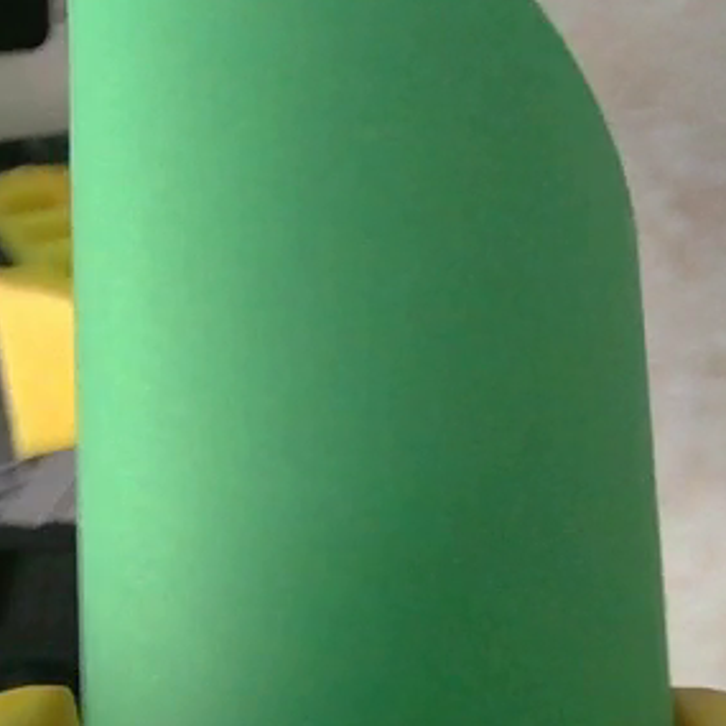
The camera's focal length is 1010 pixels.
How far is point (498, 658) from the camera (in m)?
0.075
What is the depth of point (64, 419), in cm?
17.0
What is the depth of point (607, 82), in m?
0.535
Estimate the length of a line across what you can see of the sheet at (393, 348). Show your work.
True size ~ 5.0 cm
Endpoints: (78, 357), (644, 341)
Apparent size = sqrt((644 - 78)**2 + (357 - 341)**2) = 566 px
